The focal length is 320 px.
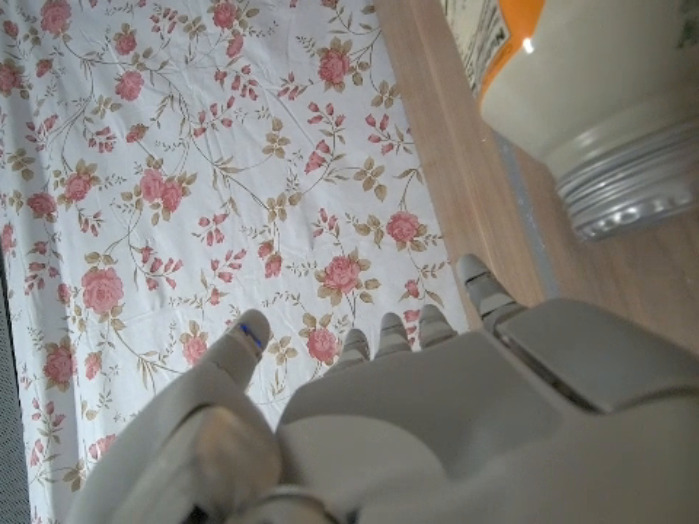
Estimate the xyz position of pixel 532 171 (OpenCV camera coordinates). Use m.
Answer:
(0.119, -0.055, 0.232)

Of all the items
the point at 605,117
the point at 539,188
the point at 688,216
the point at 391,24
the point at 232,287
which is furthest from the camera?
the point at 232,287

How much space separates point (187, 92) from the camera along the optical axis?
1.950 ft

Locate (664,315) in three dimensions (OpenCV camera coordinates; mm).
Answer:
(137, 22, 160)

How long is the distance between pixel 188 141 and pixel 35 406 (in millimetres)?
536

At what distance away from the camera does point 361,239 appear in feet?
1.736

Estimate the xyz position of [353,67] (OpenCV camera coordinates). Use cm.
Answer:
(0.3, -30.4, 56.4)

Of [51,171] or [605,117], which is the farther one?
[51,171]

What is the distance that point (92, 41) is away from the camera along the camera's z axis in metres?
0.634

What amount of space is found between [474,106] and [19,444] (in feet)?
5.577

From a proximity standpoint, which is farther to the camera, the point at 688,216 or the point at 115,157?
the point at 115,157

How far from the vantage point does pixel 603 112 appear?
0.105 meters

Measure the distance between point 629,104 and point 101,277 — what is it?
708mm

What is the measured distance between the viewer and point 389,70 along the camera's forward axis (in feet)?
1.826

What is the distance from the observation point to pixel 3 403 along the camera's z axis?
1.037m

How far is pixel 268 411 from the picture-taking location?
51.0 cm

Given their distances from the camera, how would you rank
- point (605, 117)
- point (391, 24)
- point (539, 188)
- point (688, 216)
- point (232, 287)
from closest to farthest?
point (605, 117), point (688, 216), point (539, 188), point (391, 24), point (232, 287)

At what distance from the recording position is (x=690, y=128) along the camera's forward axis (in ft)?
0.319

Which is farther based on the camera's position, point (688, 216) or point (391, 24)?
point (391, 24)

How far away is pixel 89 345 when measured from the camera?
53.3cm

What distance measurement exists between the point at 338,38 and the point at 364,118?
0.146 meters

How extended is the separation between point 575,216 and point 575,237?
10.2cm

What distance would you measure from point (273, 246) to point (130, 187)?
1.020 feet
